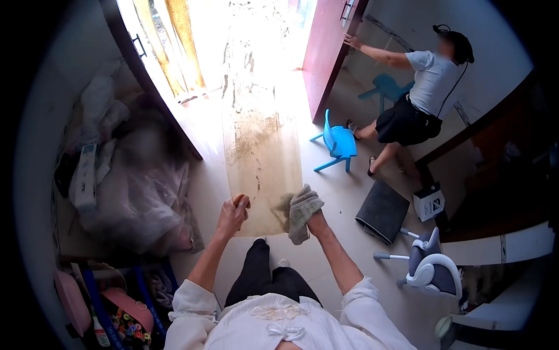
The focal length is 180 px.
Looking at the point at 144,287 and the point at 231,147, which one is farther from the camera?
the point at 144,287

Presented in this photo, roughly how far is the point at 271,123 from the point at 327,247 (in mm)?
349

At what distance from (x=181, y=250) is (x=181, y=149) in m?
0.858

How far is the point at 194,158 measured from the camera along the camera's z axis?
4.679 ft

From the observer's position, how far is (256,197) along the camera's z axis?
45.2 cm

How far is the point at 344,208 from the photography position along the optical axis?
5.064ft

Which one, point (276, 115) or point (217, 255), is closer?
point (217, 255)

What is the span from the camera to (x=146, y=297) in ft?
2.414

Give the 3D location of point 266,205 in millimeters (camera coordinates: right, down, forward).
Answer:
(-50, 49, 448)

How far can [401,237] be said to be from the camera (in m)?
1.402

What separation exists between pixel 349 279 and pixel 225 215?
33.5 cm

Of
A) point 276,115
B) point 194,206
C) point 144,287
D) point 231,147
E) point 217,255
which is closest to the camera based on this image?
point 217,255

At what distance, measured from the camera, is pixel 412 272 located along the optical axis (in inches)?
39.05

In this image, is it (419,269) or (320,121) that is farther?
(320,121)

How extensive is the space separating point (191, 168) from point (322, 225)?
4.545 ft

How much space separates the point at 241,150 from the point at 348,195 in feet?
4.396

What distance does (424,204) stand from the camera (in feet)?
4.658

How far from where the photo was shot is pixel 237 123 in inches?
16.12

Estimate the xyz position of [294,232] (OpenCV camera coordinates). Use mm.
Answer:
(18, 116, 444)

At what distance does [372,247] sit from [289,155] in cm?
145.8

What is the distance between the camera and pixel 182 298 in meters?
0.280

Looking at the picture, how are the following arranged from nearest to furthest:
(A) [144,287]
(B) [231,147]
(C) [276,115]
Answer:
(B) [231,147], (C) [276,115], (A) [144,287]

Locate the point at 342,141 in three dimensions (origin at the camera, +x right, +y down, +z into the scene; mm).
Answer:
(465, -371, 1412)
